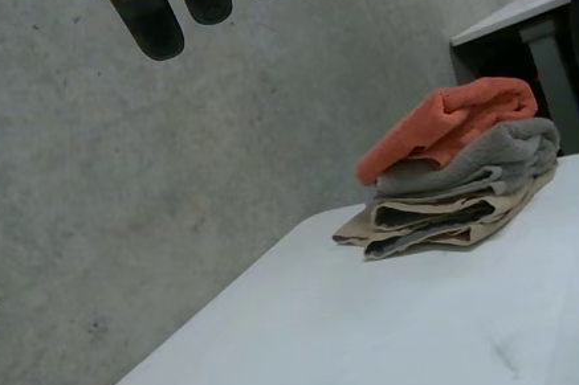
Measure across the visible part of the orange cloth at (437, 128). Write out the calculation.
True size ≈ 24.1 cm
Opposite edges: (356, 174), (522, 81)
Size in the image = √((522 - 356)² + (174 - 81)²) = 190 px
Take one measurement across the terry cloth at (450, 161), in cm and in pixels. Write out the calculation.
True size ≈ 22.7 cm
Opposite edges: (385, 170), (559, 148)
Size in the image = √((559 - 385)² + (170 - 148)²) = 175 px
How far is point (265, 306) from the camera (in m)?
0.68
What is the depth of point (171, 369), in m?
0.62
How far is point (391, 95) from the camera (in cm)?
135.8
